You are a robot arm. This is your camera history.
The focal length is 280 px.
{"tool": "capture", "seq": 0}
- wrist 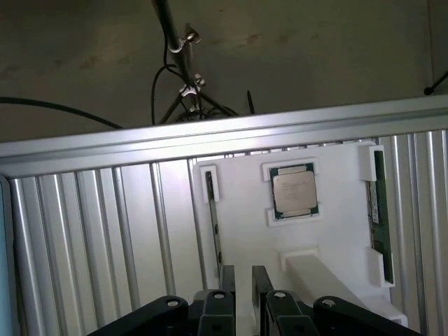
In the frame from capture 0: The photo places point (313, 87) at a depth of 1.14 meters.
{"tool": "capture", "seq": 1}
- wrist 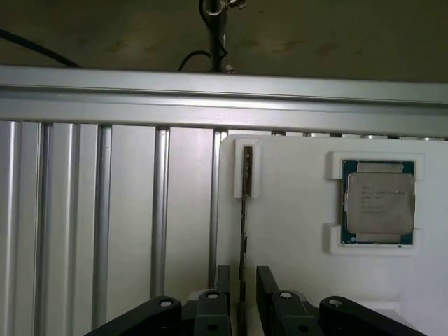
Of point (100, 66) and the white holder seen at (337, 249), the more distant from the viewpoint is point (100, 66).
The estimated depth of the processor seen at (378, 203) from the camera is 0.17 meters.
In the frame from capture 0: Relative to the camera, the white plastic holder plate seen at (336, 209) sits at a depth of 0.29 meters.
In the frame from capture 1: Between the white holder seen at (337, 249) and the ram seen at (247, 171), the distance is 0.08 meters.
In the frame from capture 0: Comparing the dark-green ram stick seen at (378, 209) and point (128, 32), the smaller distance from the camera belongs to the dark-green ram stick seen at (378, 209).
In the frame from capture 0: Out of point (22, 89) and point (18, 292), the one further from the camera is point (22, 89).
